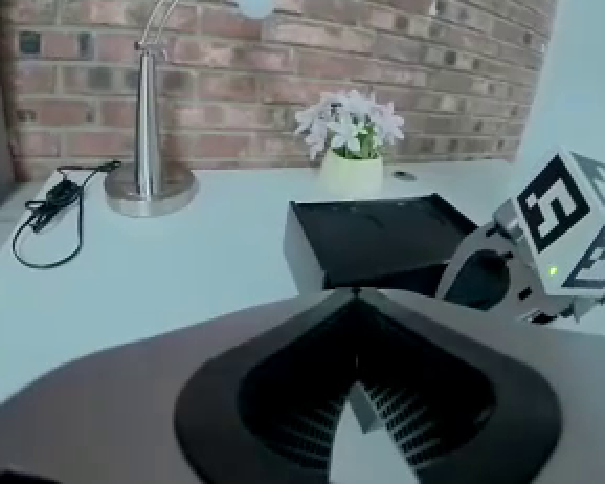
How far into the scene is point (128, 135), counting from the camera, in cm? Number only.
54.2
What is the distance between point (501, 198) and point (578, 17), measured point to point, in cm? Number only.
66.5
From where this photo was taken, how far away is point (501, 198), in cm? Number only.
67.6
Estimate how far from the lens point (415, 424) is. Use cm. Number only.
8.4
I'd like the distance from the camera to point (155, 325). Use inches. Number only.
13.5
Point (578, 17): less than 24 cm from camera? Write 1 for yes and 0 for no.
0
